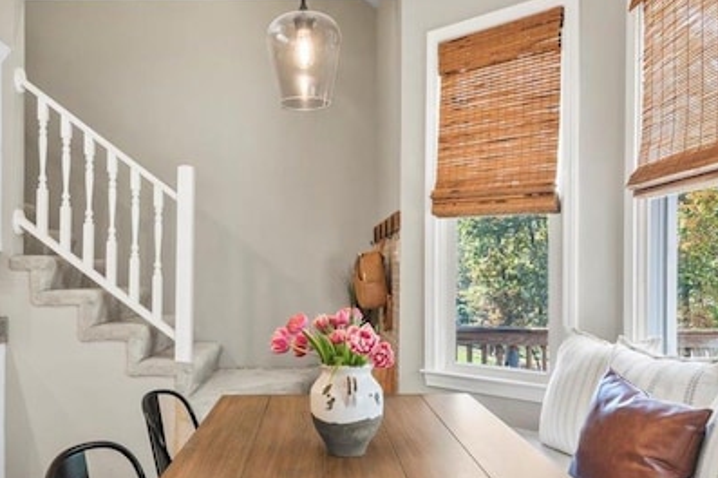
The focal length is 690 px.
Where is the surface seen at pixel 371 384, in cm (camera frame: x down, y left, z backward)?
(37, -3, -174)

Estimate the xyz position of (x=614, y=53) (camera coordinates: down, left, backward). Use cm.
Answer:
(-77, -106, -303)

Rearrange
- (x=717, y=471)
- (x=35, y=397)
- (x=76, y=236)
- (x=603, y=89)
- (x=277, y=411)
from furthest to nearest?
(x=76, y=236)
(x=35, y=397)
(x=603, y=89)
(x=277, y=411)
(x=717, y=471)

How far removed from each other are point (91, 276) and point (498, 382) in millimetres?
2241

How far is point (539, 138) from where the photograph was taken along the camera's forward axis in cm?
318

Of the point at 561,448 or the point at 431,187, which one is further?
the point at 431,187

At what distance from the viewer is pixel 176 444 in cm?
349

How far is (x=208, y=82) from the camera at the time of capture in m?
4.79

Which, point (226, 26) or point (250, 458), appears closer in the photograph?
point (250, 458)

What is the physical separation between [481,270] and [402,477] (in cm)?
196

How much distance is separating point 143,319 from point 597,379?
2.67m

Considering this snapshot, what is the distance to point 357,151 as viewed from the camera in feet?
16.0

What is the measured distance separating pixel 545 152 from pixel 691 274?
84 centimetres

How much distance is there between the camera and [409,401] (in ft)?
8.48

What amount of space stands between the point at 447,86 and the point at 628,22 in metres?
0.88

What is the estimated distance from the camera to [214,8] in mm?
4806

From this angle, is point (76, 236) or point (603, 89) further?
point (76, 236)

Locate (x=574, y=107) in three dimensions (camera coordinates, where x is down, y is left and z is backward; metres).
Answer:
(-0.56, -0.92, -3.10)

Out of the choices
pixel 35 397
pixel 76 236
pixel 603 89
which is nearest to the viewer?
pixel 603 89

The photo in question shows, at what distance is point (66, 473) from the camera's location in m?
1.39

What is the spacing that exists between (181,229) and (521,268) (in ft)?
5.79

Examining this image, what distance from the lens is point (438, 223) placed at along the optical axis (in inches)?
140

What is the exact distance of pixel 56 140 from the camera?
15.0 ft
